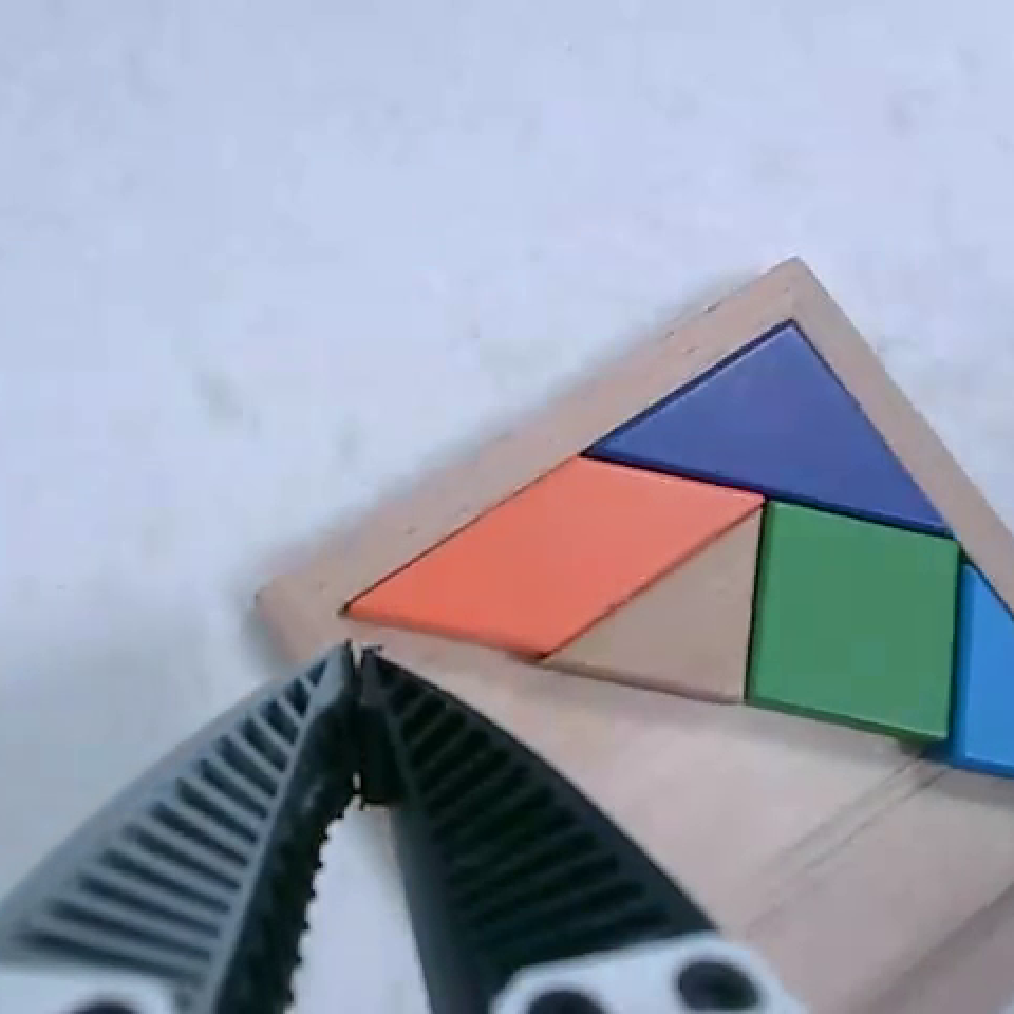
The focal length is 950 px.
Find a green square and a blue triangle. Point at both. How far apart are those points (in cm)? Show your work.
Green square: at (856, 596), depth: about 16.3 cm
Blue triangle: at (765, 423), depth: about 17.1 cm
Offset across the image: about 3.3 cm
Depth offset = 17.1 - 16.3 = 0.8 cm
Total distance = sqrt(offset across the image^2 + depth offset^2) = sqrt(3.3^2 + 0.8^2) = 3.4 cm
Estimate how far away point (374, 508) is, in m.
0.171
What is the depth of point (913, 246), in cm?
19.4
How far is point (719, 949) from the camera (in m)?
0.079
